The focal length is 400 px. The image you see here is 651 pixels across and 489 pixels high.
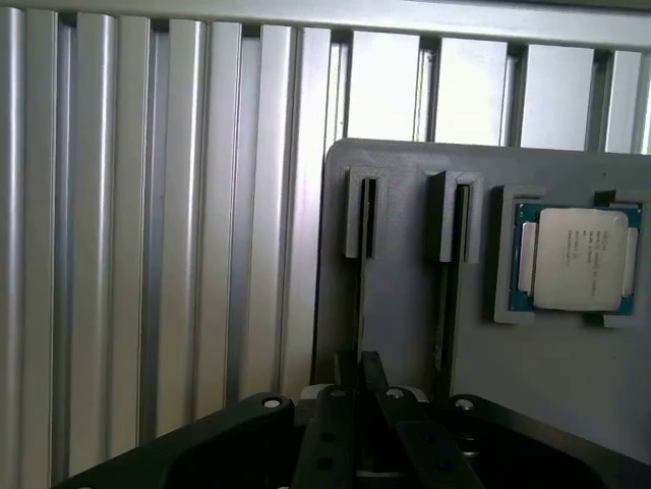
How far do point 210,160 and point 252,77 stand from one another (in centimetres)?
4.2

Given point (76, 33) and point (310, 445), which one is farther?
point (76, 33)

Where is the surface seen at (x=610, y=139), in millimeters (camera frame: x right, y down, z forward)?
(132, -51, 182)

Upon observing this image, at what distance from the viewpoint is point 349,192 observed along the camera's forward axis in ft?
0.52

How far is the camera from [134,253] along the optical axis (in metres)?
0.18

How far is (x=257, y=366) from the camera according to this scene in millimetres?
183

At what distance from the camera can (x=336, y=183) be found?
6.90 inches

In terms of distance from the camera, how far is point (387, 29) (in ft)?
0.58

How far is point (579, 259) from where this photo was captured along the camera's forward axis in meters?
0.16

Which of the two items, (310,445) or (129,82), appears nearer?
(310,445)

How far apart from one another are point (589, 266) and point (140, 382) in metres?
0.20

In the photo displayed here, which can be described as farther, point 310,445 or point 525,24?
point 525,24

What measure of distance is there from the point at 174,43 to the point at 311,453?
0.578ft

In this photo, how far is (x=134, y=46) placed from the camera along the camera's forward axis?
176 mm

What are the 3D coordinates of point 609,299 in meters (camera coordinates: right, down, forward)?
(0.118, 0.020, 0.163)

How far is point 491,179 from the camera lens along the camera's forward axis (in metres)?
0.17

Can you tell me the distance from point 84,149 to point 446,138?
0.16 metres

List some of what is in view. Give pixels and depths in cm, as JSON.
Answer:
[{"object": "ram", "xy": [361, 295], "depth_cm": 16.5}, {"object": "processor chip", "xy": [575, 256], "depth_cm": 16.2}, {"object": "grey fixture", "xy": [407, 317], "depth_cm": 17.6}]
